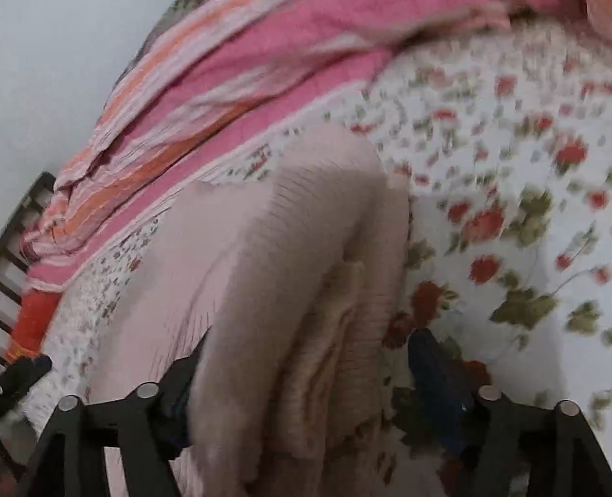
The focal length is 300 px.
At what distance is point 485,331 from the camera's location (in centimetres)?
9.7

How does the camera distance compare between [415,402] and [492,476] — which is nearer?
[492,476]

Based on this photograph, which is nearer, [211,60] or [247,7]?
[247,7]

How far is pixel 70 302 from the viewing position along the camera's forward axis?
0.57m

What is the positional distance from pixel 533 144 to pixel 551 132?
0.81 inches

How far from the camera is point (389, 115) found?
0.792ft

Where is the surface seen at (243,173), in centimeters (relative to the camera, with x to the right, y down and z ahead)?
(-7.6, -8.9, 34.7)

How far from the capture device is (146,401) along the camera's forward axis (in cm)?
6.7

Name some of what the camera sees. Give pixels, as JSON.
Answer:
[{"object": "garment", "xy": [295, 239]}]

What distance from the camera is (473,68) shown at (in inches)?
8.62

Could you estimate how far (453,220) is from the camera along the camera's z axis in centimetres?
13.7

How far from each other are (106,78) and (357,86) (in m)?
0.77

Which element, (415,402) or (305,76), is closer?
(415,402)

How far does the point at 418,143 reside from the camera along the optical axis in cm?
19.5

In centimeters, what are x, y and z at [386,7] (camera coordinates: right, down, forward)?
(8.8, -28.1, 25.5)

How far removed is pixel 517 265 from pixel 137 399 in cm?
14.6

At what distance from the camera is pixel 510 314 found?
0.09 metres

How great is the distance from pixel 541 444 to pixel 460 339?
0.183ft
